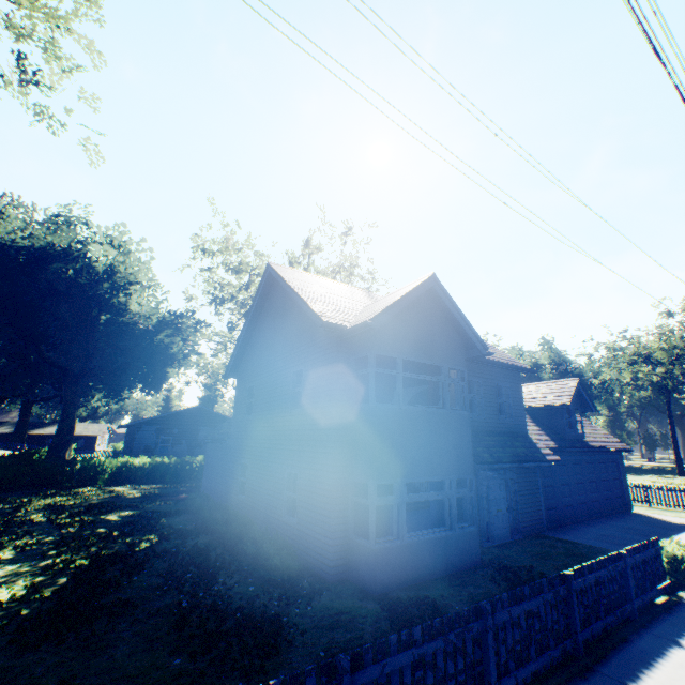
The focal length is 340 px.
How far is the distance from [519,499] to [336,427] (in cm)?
928

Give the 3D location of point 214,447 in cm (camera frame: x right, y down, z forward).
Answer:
(-758, 625, 2030)

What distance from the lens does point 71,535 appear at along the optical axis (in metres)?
12.5

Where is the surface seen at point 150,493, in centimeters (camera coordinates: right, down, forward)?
(-1186, 935, 2114)

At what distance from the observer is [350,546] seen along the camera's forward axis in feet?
30.3

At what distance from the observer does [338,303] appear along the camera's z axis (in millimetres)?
13227

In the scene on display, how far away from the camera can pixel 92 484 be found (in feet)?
83.8

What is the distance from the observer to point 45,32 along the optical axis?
298 inches

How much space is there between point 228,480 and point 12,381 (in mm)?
38966

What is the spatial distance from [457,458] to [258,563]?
6586 mm

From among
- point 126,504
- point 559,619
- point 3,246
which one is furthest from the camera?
point 3,246

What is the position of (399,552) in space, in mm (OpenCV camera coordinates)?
(1481, 5440, 8859)

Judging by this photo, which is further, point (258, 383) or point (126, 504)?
point (126, 504)

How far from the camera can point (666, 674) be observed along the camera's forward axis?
5418mm

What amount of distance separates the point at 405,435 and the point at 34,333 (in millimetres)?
36005

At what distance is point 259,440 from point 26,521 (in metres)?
10.2

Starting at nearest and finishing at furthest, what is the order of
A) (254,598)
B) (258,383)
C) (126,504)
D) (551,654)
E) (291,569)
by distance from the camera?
(551,654) < (254,598) < (291,569) < (258,383) < (126,504)

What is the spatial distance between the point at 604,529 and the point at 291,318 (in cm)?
1642

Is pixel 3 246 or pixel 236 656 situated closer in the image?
pixel 236 656

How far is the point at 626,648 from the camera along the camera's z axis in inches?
241

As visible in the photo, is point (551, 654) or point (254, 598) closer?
point (551, 654)

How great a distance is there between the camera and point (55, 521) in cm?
1428

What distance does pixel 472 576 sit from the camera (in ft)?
31.1
